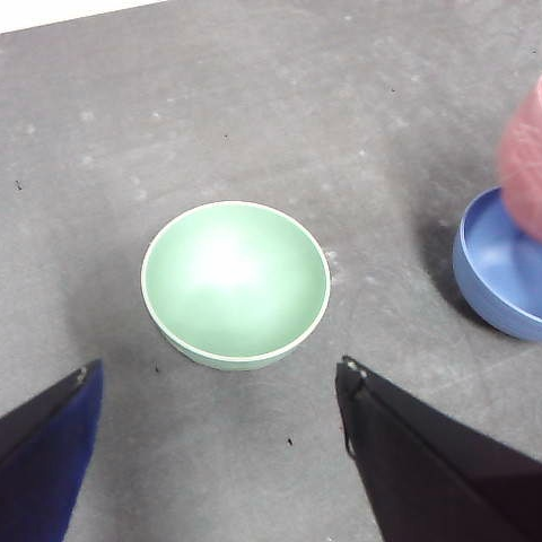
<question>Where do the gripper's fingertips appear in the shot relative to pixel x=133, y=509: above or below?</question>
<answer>The gripper's fingertips appear above pixel x=133, y=509 in the shot.</answer>
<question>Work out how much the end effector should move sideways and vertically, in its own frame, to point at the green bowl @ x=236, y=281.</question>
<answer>The gripper should go 15 mm to the right and 106 mm down.</answer>
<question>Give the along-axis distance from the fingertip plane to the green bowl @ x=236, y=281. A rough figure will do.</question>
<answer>333 mm along the approach axis.</answer>
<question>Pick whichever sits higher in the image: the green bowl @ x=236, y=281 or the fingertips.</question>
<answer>The green bowl @ x=236, y=281 is higher in the image.</answer>
